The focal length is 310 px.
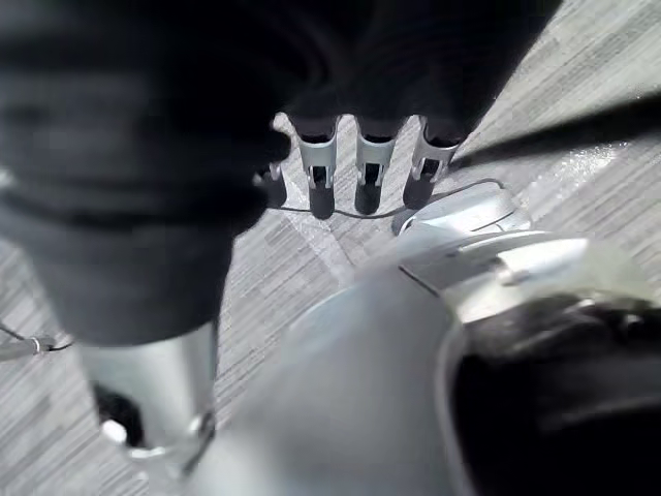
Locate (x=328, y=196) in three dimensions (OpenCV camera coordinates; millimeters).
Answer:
(4, -36, 177)

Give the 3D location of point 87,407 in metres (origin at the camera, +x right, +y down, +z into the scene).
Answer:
(-0.576, 0.364, 0.773)

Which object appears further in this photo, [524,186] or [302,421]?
[524,186]

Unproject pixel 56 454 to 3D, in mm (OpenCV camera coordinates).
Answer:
(-667, 490, 782)

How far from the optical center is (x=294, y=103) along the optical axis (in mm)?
66

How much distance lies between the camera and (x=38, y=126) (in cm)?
4.4

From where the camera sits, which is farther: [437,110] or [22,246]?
[437,110]

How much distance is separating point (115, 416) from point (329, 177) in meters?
0.13

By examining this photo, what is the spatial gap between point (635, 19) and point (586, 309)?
0.77 metres

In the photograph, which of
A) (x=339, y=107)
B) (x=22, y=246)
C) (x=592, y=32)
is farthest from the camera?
(x=592, y=32)

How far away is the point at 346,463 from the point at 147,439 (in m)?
0.05

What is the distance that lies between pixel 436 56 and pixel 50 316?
104.0cm

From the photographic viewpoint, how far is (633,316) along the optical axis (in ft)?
0.29

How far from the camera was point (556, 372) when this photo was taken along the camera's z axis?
0.271ft

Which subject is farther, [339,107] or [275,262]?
[275,262]

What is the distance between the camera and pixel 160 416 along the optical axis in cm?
6.9

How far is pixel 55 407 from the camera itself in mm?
790

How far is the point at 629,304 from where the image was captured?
0.09 metres

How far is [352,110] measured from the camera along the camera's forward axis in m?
0.08

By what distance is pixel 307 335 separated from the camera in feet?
0.40

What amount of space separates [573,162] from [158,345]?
701 millimetres

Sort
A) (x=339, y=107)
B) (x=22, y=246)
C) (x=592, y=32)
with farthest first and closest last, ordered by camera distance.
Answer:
(x=592, y=32) → (x=339, y=107) → (x=22, y=246)

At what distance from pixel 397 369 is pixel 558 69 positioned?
0.70m
